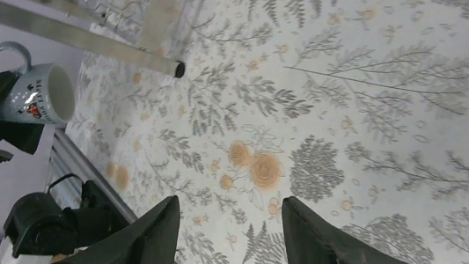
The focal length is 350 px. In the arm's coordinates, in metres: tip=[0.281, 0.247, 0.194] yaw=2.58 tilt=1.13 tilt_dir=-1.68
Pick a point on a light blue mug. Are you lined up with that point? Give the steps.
Light blue mug: at (40, 98)
Where the gripper would land if lowered straight down: (384, 193)
Error right in the picture: about -0.288 m
Error up in the picture: about 0.099 m
Picture right, in the arm's axes = (cos(yaw), sin(yaw)) = (cos(2.58), sin(2.58)) = (-0.846, 0.533)
Picture up, in the arm's axes = (-sin(yaw), cos(yaw)) = (-0.533, -0.846)
Move = error right * picture right + error up * picture up = -0.288 * (-0.846, 0.533) + 0.099 * (-0.533, -0.846) = (0.191, -0.237) m
Target = tip + move = (0.281, 0.247) + (0.191, -0.237) = (0.472, 0.010) m
Length of the move = sqrt(0.191^2 + (-0.237)^2) = 0.304 m
Lined up (within 0.02 m)? 0.304 >= 0.02, so no
